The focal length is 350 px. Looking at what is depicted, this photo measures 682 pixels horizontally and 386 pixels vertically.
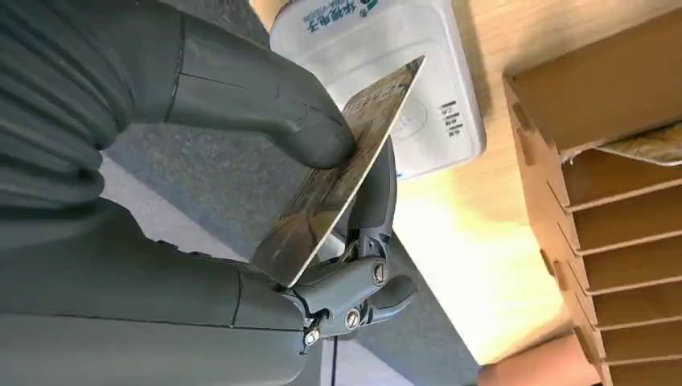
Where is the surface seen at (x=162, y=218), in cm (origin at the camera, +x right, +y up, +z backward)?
(-80.2, -10.3, -155.4)

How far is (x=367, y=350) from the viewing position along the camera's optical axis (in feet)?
8.480

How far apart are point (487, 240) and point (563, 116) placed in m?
0.170

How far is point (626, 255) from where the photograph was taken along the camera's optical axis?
0.597 feet

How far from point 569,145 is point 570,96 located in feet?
0.116

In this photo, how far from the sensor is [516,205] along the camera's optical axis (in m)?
0.284

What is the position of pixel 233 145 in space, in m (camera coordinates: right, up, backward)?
(-0.379, 0.176, -1.220)

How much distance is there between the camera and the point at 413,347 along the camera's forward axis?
251.7 cm

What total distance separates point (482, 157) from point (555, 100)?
0.244ft

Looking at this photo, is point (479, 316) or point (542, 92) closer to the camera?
point (542, 92)

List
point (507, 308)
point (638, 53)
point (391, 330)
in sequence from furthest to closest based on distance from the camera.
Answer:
point (391, 330)
point (507, 308)
point (638, 53)

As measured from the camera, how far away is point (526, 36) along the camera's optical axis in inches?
7.39

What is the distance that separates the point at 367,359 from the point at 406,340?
1.495 ft

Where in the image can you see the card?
(342, 173)

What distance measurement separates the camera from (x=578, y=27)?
7.21 inches

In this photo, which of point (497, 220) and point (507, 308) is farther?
point (507, 308)

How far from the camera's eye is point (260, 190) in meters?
1.380

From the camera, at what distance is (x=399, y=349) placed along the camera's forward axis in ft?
8.355
